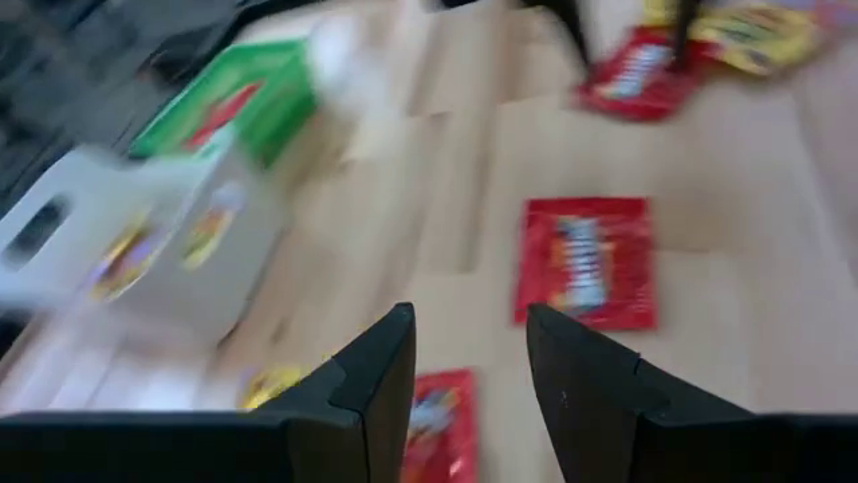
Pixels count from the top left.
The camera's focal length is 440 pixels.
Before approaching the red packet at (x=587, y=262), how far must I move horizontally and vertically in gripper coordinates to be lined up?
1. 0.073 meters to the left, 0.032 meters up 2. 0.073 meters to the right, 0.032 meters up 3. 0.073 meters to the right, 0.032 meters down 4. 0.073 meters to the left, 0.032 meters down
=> 3
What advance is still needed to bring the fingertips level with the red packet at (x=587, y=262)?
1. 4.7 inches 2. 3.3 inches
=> 1
